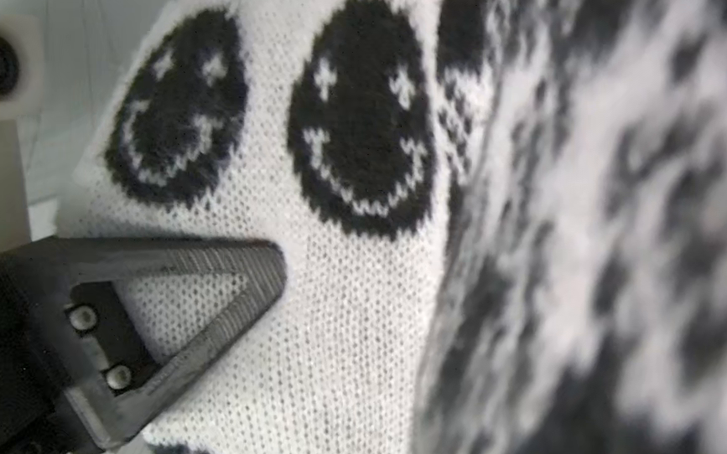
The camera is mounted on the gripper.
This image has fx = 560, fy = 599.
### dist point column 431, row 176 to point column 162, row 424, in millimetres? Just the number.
141

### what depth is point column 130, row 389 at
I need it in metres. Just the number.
0.20

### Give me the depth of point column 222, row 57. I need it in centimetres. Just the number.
21

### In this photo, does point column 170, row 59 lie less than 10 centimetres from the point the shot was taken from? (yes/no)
no

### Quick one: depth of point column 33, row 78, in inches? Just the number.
8

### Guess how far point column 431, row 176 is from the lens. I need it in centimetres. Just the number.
16

